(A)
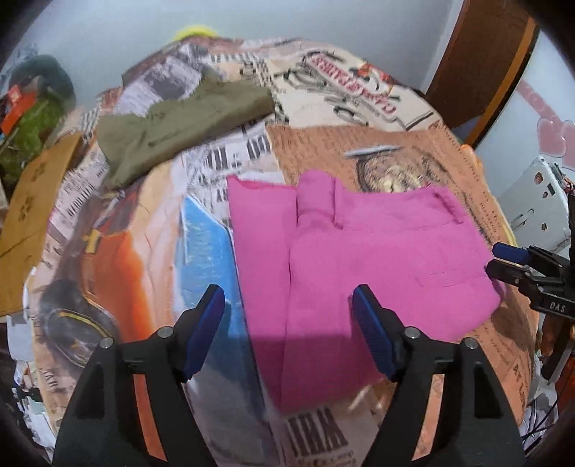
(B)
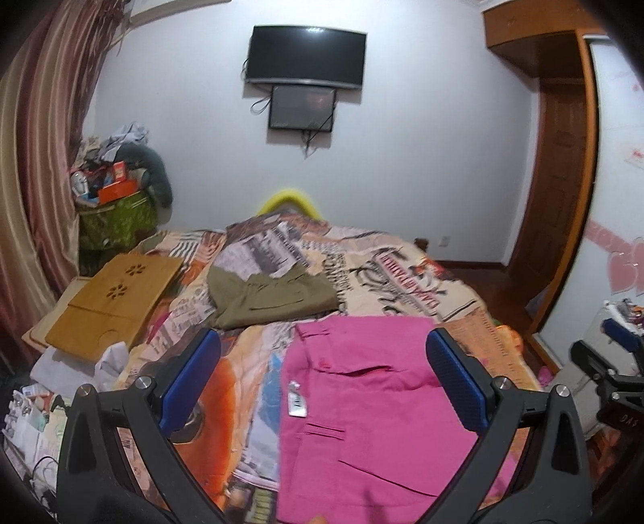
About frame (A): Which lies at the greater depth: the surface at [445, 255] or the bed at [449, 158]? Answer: The bed at [449, 158].
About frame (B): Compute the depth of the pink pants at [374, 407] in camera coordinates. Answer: 11.4 inches.
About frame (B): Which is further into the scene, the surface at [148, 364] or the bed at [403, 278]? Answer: The bed at [403, 278].
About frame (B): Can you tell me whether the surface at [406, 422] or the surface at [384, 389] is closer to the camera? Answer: The surface at [406, 422].
